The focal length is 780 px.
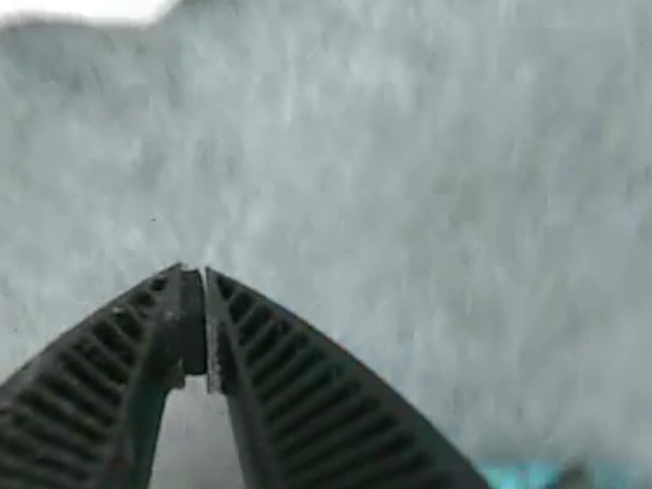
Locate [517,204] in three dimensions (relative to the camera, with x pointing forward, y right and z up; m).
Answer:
(0.247, 0.059, 0.012)

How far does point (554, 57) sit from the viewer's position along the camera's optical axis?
0.235 m

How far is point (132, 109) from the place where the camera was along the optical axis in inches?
8.33

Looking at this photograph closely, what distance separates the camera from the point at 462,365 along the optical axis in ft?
0.854

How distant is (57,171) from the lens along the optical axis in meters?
0.212

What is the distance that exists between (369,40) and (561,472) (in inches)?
6.31

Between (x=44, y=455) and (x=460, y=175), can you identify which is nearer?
(x=44, y=455)

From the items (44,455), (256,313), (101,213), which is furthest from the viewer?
(101,213)

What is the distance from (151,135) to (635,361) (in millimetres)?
176

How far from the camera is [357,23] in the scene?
0.219 m

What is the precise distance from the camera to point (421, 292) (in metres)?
0.249

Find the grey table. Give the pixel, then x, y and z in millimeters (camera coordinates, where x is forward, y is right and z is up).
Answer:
(543, 125), at (241, 65, 36)

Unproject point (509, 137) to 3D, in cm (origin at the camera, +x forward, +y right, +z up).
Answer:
(24.0, 5.5, 3.2)

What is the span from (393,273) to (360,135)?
0.045m

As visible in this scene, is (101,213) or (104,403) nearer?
(104,403)

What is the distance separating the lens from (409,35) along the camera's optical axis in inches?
8.80

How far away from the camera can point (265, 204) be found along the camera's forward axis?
22.9 centimetres

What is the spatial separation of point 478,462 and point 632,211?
0.316 feet
